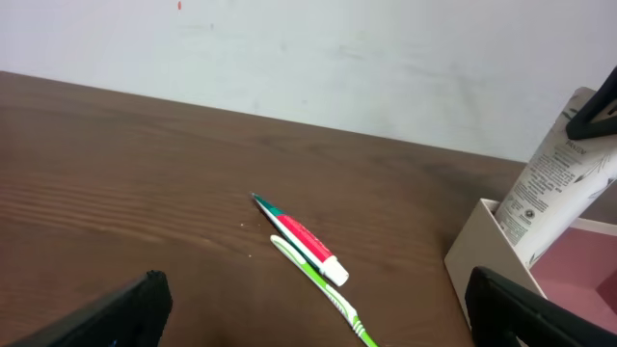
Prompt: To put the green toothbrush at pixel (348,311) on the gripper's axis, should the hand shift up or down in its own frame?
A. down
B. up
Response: A.

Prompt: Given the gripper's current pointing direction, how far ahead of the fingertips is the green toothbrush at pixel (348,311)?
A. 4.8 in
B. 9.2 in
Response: A.

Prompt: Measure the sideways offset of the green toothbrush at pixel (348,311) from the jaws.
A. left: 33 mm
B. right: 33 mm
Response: B.

